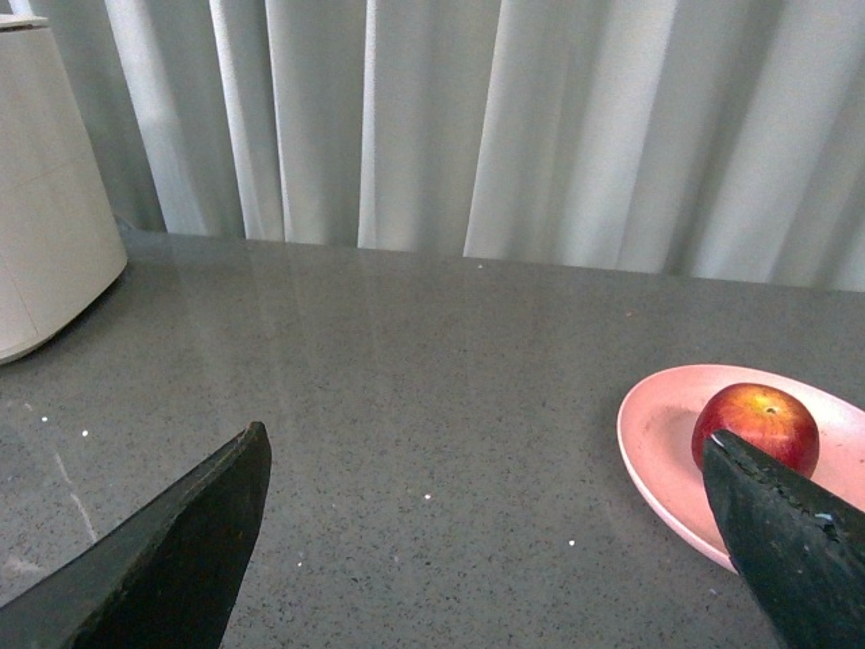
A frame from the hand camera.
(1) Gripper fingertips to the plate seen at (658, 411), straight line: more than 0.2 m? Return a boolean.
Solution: True
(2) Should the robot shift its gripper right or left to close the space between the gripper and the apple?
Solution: Right.
